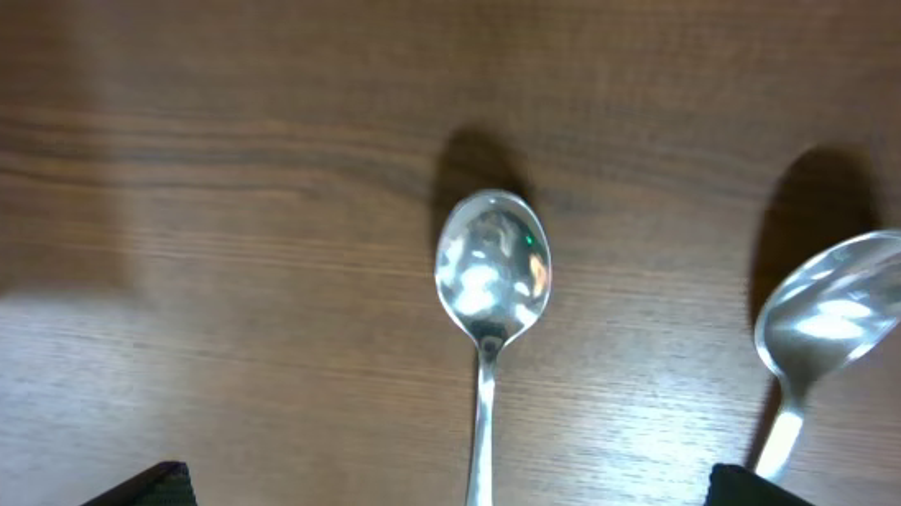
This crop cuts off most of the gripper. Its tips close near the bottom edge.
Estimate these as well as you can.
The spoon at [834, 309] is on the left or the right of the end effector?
right

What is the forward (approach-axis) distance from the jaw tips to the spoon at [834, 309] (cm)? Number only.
8.0

